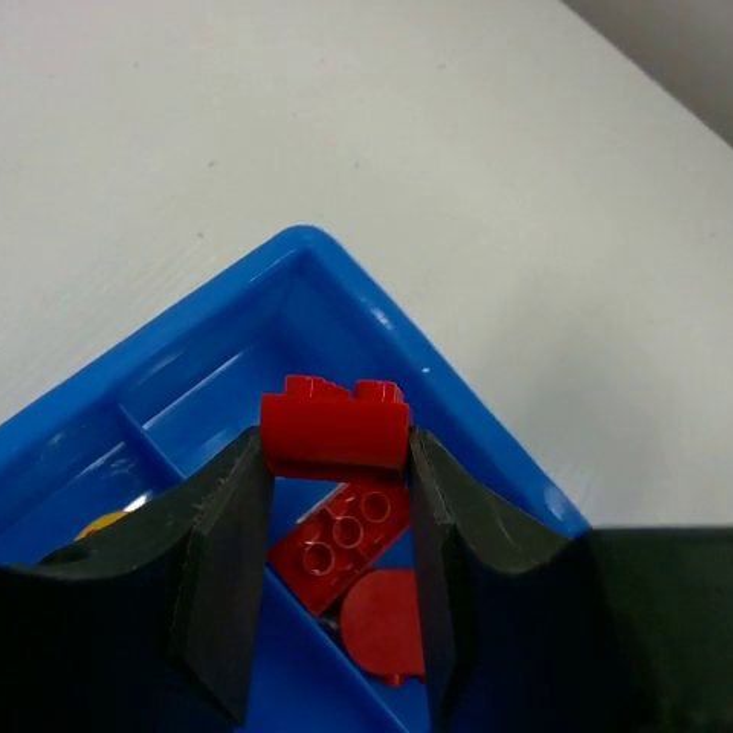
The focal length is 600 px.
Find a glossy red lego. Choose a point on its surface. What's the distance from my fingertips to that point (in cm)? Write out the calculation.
Where the fingertips would meet: pixel (339, 441), depth ≈ 14.9 cm
Glossy red lego: pixel (321, 558), depth ≈ 23.8 cm
Forward = object depth − fingertip depth = 23.8 − 14.9 = 8.9 cm
Right of the fingertips ≈ -1.1 cm
Down from the fingertips ≈ 5.8 cm
Distance = √(forward² + right² + down²) = √(8.9² + (-1.1)² + 5.8²) = 10.7 cm
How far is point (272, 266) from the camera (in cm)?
20.7
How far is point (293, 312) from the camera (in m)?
0.253
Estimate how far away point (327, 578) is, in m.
0.236
